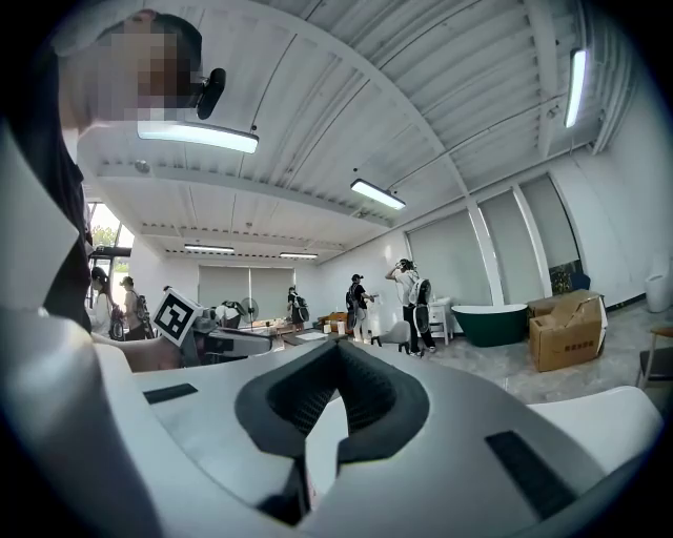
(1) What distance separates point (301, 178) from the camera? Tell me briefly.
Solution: In camera coordinates, point (301, 178) has a depth of 84.6 inches.
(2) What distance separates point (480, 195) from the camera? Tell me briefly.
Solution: In camera coordinates, point (480, 195) has a depth of 92.6 inches.
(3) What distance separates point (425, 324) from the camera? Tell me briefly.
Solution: In camera coordinates, point (425, 324) has a depth of 93.1 inches.
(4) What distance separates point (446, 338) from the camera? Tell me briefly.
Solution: In camera coordinates, point (446, 338) has a depth of 93.9 inches.
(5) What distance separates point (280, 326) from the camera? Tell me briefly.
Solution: In camera coordinates, point (280, 326) has a depth of 204.7 inches.
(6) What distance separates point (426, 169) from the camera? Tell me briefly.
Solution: In camera coordinates, point (426, 169) has a depth of 83.6 inches.
